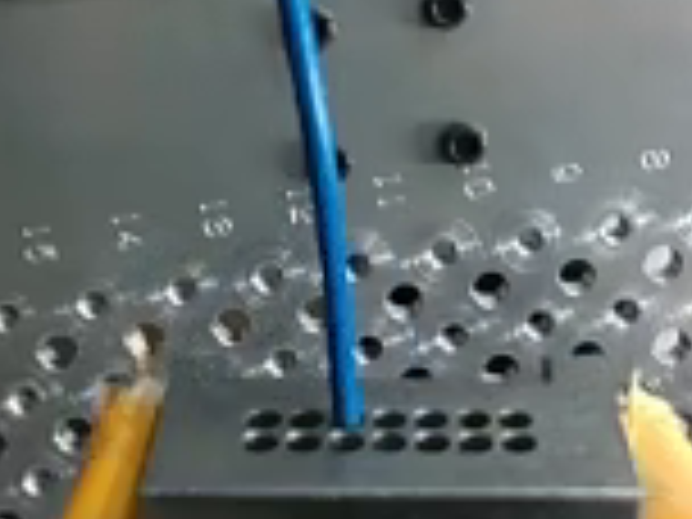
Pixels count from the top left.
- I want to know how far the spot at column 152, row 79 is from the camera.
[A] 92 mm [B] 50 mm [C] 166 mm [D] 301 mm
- D
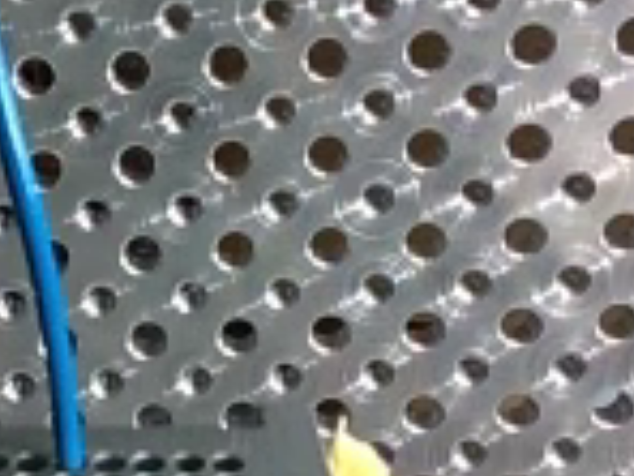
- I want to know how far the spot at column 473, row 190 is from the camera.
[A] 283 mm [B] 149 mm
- A
